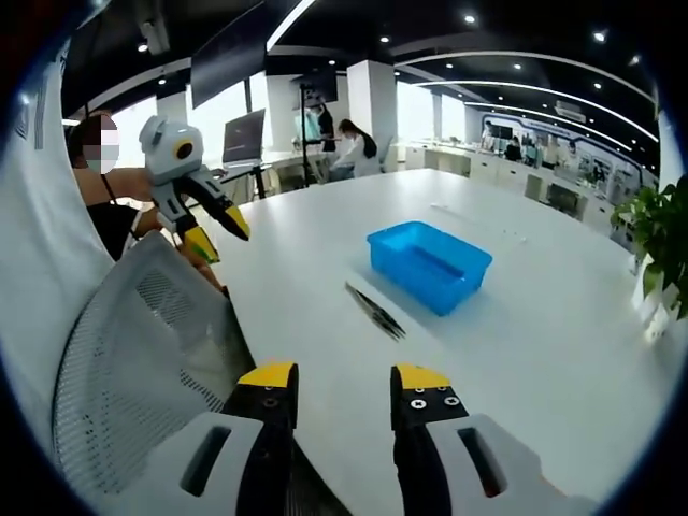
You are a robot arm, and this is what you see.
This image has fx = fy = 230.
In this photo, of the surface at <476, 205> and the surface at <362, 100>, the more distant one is the surface at <362, 100>.
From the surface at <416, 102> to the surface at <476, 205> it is 503 cm.
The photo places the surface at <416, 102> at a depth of 407 cm.
